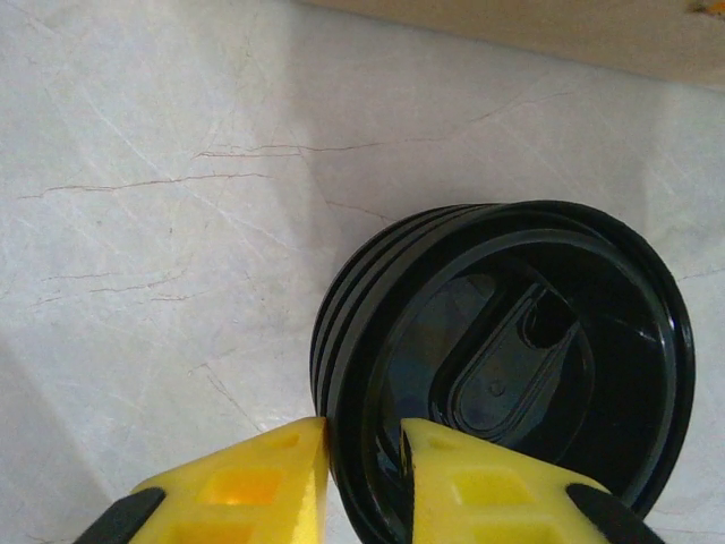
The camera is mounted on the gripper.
Query: Which is the more distant of point (483, 120) and point (655, 292)?
Result: Point (483, 120)
Query: The black lid at pixel (510, 375) is how far from the camera (millimetres)?
Result: 130 millimetres
Query: How far does the camera sit from point (167, 254) (millimetres)?
Result: 138 millimetres
Query: How long would a straight line from the black lid at pixel (510, 375) to point (173, 185) be (millimetres)?
Result: 115 millimetres
